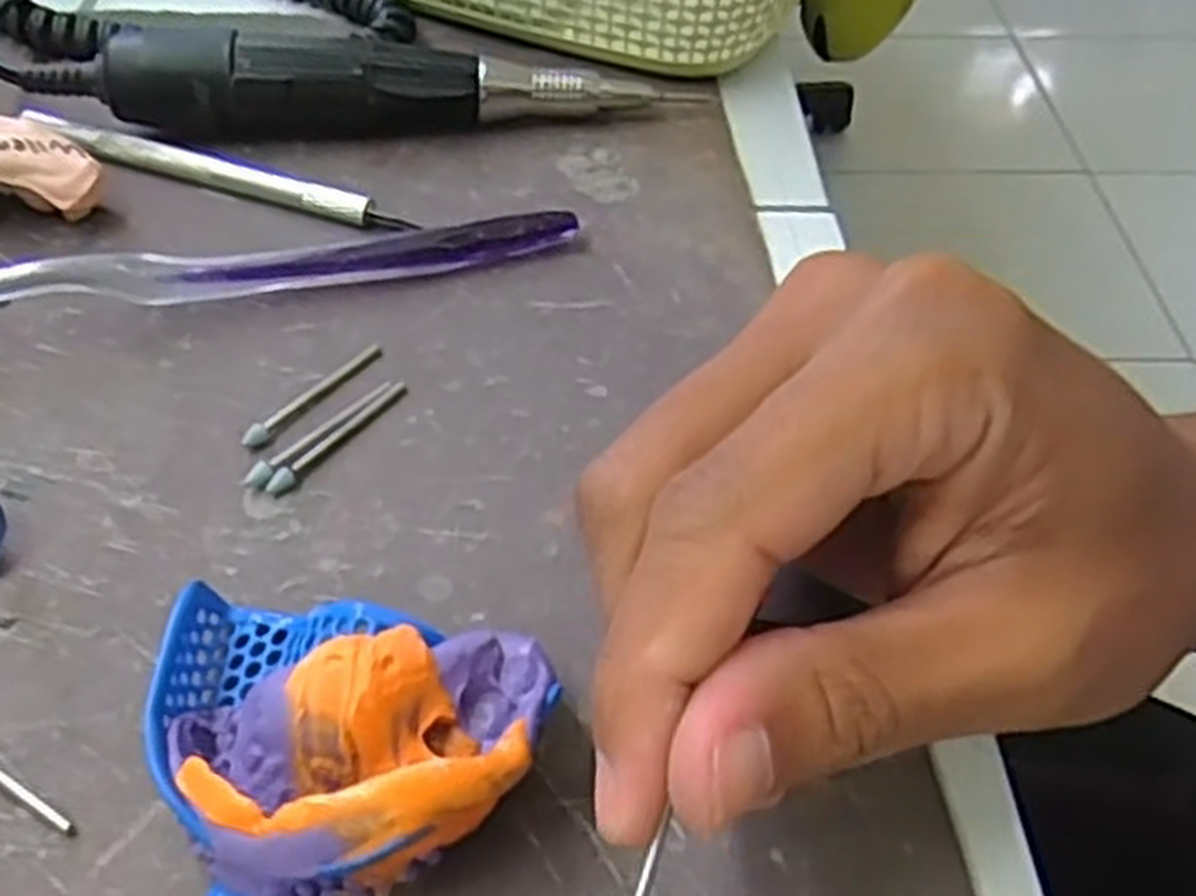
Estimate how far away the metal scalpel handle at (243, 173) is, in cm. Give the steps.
Edges: (49, 129), (415, 224)
Actual size ≈ 10.6 cm
Size in pixels = √((415 − 49)² + (224 − 129)²) = 378 px
Focal length ≈ 1120 px
Depth = focal length × actual size / size in pixels = 1120 × 10.6 / 378 = 31.4 cm
